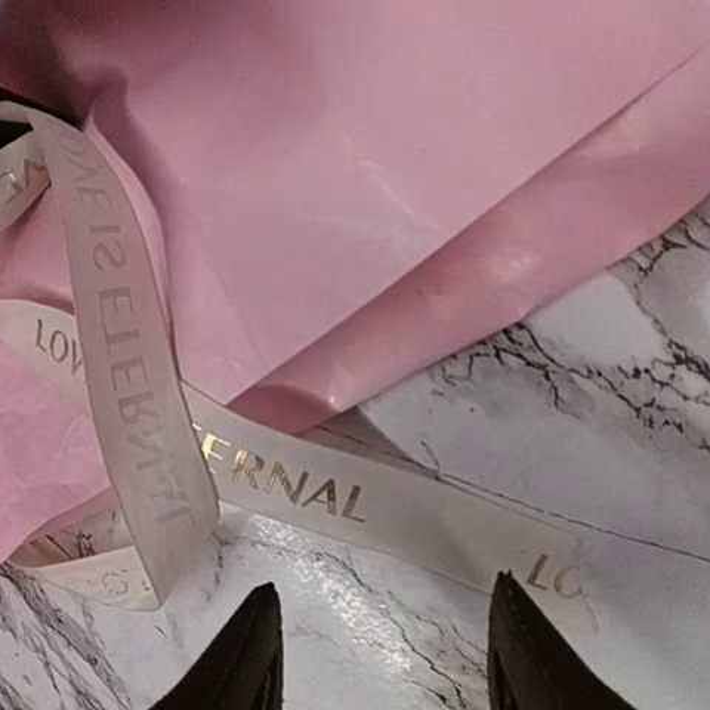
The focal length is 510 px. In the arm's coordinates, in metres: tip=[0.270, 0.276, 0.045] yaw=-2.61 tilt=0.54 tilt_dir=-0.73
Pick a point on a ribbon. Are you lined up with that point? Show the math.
Ribbon: pixel (363, 511)
Where the gripper would land: (406, 554)
Error right in the image ≈ -0.012 m
Error up in the image ≈ 0.012 m
Image right, in the arm's axes = (cos(yaw), sin(yaw)) = (cos(-2.61), sin(-2.61)) = (-0.862, -0.507)
Image up, in the arm's axes = (-sin(yaw), cos(yaw)) = (0.507, -0.862)
Move = error right * image right + error up * image up = -0.012 * (-0.862, -0.507) + 0.012 * (0.507, -0.862) = (0.016, -0.004) m
Goal = tip + move = (0.270, 0.276) + (0.016, -0.004) = (0.286, 0.272) m
Distance to move = sqrt(0.016^2 + (-0.004)^2) = 0.016 m
Lined up (within 0.02 m)? 0.016 < 0.02, so yes
